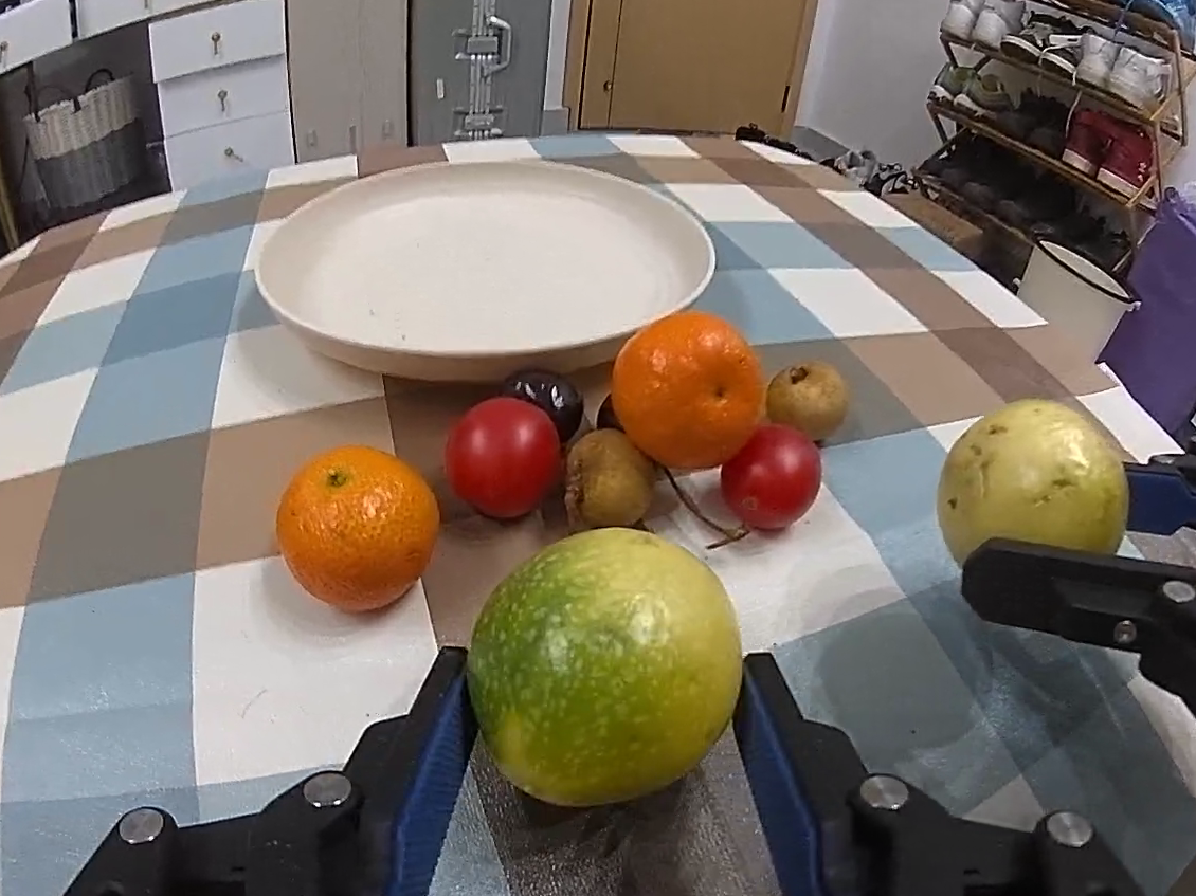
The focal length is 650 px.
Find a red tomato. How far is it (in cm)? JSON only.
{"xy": [503, 446], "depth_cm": 17.4}
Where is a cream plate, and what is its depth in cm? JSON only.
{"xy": [438, 270], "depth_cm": 28.2}
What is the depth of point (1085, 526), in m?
0.11
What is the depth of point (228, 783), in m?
0.12
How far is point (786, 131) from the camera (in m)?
2.74
